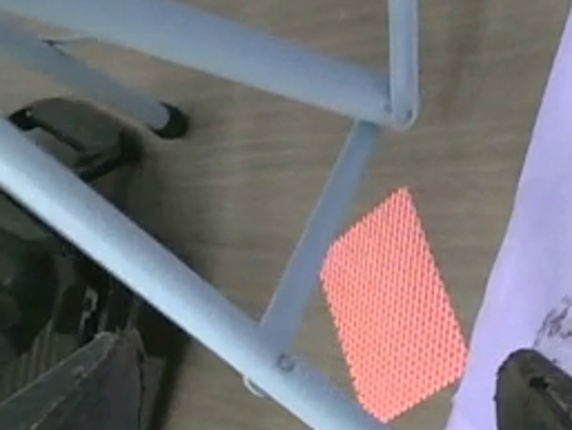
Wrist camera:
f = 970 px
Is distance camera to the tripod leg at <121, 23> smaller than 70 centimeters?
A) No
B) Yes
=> B
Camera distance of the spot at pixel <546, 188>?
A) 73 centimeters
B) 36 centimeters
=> B
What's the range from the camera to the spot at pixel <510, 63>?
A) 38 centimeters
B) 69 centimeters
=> A
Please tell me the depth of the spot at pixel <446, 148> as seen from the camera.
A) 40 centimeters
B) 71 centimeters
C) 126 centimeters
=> A
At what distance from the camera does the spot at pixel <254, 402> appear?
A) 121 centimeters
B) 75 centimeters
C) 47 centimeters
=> C
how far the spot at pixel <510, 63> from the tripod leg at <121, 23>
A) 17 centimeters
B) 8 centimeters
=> A
